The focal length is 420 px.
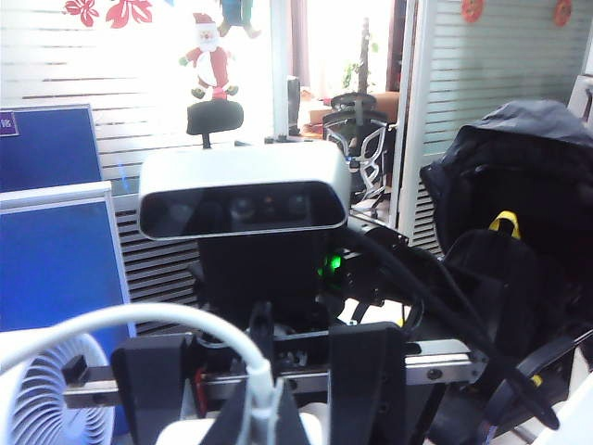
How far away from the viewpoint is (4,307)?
61.0cm

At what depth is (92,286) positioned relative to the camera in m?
0.66

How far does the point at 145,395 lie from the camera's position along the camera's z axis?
0.15m

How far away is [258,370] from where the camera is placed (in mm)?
98

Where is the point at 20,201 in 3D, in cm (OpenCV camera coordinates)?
(-38.7, -3.0, 57.7)

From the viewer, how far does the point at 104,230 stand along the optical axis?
2.084 ft

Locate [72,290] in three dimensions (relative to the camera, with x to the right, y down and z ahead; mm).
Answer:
(-354, 102, 646)

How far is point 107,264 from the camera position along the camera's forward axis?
656 mm

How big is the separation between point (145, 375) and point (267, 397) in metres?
0.07

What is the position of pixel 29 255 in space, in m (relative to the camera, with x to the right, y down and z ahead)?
(-0.391, 0.045, 0.601)

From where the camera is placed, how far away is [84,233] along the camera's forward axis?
62.4 cm

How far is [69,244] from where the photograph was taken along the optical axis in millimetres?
621

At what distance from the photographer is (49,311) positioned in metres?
0.64
